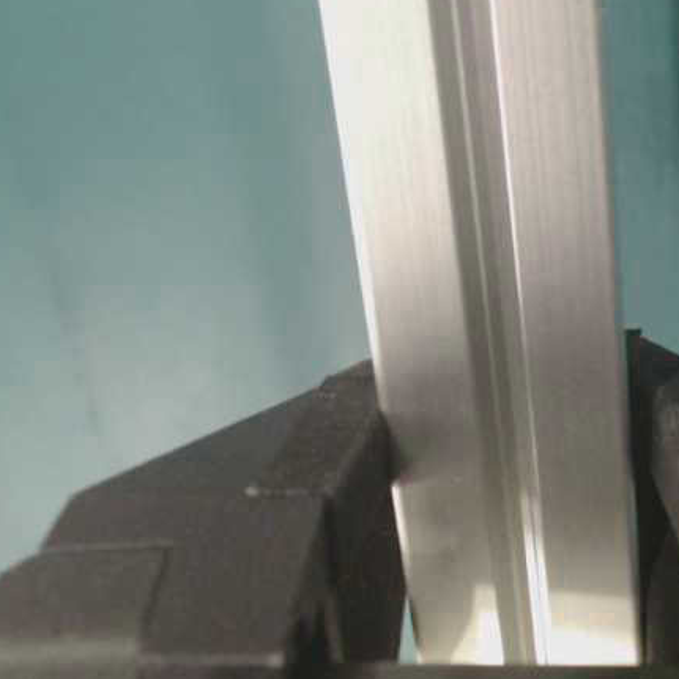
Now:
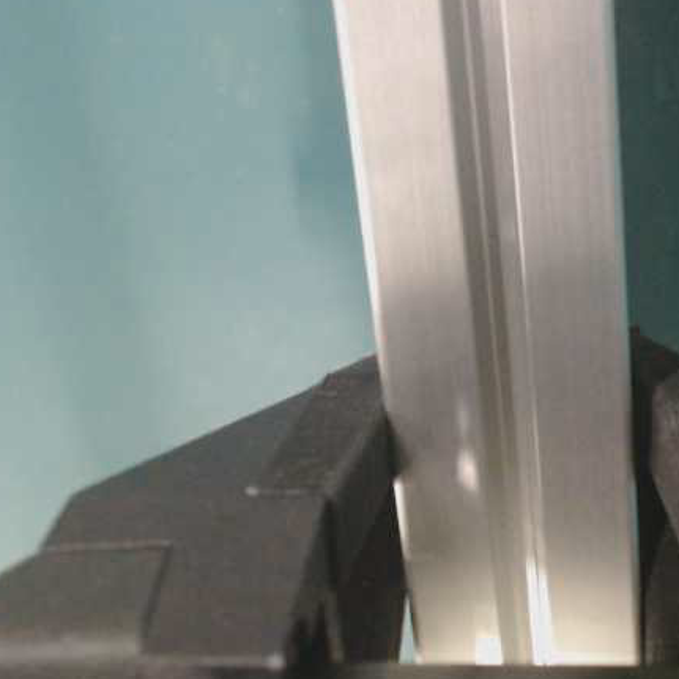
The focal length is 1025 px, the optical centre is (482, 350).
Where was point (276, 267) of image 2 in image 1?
hidden
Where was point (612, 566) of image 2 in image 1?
moved
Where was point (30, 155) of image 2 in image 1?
[220, 53]
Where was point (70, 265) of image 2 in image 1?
[241, 121]
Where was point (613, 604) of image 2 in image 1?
moved
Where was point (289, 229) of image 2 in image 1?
hidden
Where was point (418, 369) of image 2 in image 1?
moved
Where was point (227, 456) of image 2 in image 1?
on the gripper
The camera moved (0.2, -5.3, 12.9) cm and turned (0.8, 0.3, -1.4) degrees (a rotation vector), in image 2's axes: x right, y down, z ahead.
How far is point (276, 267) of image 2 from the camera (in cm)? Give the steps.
In image 1: hidden, so can't triangulate
Depth by eye ≈ 18.6 cm
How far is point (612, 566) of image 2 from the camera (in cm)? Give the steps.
In image 1: it moved, so can't triangulate
Depth by eye ≈ 12.5 cm
